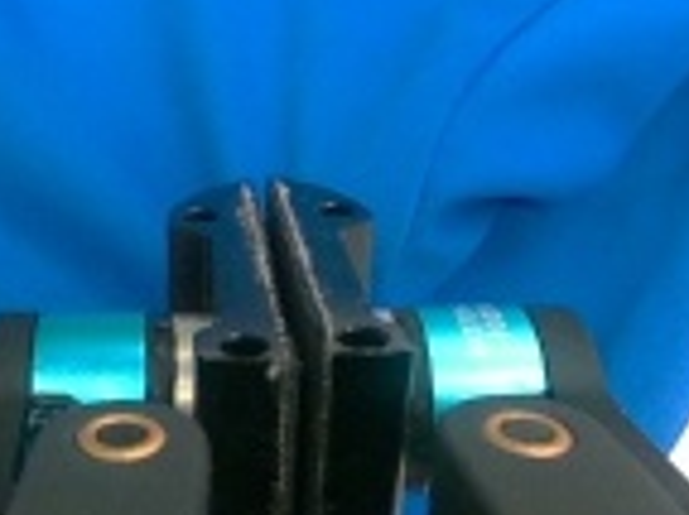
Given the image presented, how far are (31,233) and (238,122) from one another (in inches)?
1.48

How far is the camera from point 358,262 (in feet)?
0.357

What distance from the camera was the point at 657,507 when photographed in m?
0.068

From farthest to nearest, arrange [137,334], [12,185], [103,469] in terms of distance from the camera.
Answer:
[12,185], [137,334], [103,469]

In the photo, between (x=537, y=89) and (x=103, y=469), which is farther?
(x=537, y=89)

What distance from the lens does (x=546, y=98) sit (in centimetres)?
16.8

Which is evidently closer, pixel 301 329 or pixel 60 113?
pixel 301 329

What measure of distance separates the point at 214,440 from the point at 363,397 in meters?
0.013

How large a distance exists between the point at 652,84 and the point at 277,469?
110 mm

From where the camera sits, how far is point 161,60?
17.0cm

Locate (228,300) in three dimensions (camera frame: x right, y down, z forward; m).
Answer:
(-0.010, 0.004, 0.093)

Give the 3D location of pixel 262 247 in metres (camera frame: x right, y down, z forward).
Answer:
(-0.008, -0.001, 0.105)

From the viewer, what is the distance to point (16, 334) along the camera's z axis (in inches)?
3.57

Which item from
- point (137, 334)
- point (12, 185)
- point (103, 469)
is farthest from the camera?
point (12, 185)

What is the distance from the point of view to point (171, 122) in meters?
0.168

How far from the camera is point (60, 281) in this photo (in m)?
0.163

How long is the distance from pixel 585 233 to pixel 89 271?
0.079m

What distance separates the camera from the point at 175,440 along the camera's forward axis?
2.81 inches

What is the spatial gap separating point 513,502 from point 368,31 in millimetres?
116

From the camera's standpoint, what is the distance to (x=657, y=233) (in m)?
0.176

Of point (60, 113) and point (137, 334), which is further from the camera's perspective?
point (60, 113)

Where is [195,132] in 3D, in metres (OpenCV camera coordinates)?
(-0.024, -0.020, 0.168)
